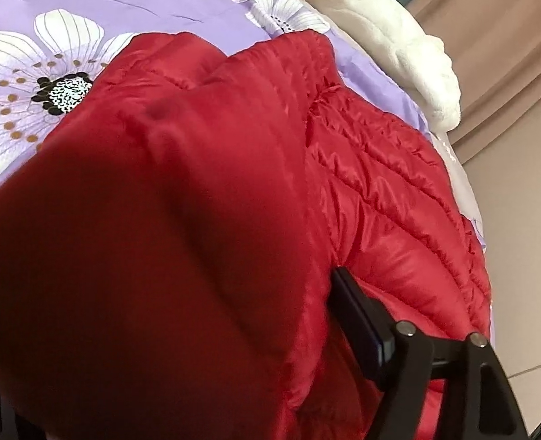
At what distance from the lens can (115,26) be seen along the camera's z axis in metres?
0.169

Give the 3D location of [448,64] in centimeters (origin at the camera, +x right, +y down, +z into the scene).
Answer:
(49.6, -39.8, 54.9)

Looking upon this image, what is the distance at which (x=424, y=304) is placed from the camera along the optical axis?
5.43 inches

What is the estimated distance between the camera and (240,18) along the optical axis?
34.7 cm

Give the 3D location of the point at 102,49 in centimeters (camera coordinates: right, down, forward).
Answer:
(-12.1, -12.4, 14.8)

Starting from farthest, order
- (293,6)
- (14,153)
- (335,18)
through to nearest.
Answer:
(335,18) > (293,6) > (14,153)

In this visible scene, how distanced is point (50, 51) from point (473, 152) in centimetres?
180.3

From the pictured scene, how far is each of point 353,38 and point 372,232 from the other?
0.608m

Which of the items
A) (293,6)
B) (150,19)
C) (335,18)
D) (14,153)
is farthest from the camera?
(335,18)

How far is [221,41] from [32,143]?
0.834ft

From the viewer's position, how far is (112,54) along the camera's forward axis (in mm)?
153

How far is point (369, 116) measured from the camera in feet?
0.682

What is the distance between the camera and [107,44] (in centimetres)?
15.4

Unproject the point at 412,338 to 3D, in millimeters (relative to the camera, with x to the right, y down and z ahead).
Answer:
(45, 37, 74)

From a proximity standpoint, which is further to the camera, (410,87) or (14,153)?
(410,87)

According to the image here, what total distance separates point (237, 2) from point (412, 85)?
1.428 ft

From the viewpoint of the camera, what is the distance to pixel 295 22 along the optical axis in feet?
1.522

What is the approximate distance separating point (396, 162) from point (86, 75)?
8.77 inches

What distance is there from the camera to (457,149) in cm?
131.3

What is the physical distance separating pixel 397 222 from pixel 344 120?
8.3 cm

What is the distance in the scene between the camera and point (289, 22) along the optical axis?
0.464 metres

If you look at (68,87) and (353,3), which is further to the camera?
(353,3)
